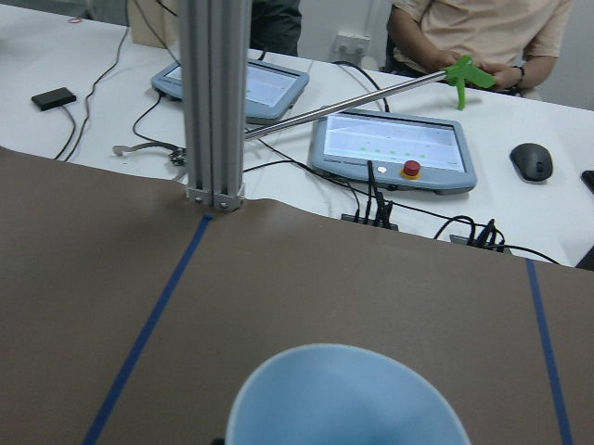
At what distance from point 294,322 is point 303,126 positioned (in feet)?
1.81

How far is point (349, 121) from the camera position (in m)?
0.87

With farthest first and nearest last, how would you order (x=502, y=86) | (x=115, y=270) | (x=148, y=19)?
(x=502, y=86) > (x=148, y=19) > (x=115, y=270)

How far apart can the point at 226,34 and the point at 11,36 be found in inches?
38.87

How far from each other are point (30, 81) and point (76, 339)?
77.4 centimetres

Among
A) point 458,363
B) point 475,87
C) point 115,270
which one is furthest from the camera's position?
point 475,87

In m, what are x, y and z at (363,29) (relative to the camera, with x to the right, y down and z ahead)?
(0.347, -1.007, 2.243)

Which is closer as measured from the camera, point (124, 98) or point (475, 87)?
point (124, 98)

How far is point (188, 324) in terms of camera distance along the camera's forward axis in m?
0.43

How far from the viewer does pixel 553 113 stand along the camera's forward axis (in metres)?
1.05

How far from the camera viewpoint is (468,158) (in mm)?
808

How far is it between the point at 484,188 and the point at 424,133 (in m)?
0.16

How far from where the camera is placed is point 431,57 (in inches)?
51.95

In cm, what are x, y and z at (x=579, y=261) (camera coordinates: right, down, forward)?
(44.1, 6.4, 66.7)

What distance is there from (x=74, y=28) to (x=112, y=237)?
0.93m

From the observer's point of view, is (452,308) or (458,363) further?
(452,308)

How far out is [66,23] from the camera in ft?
3.81

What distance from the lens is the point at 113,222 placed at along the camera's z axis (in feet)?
1.69

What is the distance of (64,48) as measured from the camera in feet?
3.46

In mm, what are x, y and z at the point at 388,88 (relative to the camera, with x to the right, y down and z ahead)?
(193, -280, 904)

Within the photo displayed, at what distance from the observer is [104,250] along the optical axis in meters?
0.48

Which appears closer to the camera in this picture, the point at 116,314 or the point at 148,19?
the point at 116,314

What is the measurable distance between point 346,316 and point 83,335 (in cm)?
26.0
